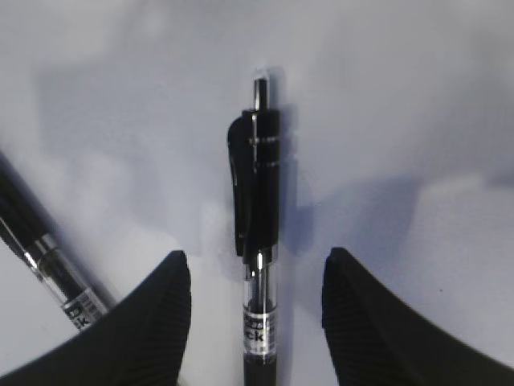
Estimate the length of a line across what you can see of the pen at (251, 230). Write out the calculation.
Actual span ≈ 1.4 cm
Edges: (234, 230), (278, 231)
Apparent span = √((278 − 234)² + (231 − 230)²) = 44 px
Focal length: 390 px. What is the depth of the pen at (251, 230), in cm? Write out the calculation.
Distance = focal length × actual span / apparent span = 390 × 1.4 / 44 = 12.4 cm
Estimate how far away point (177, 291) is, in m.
0.10
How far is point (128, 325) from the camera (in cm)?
7.8
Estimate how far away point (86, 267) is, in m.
0.14
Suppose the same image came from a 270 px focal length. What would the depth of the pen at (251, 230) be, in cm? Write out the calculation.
Distance = focal length × actual span / apparent span = 270 × 1.4 / 44 = 8.6 cm
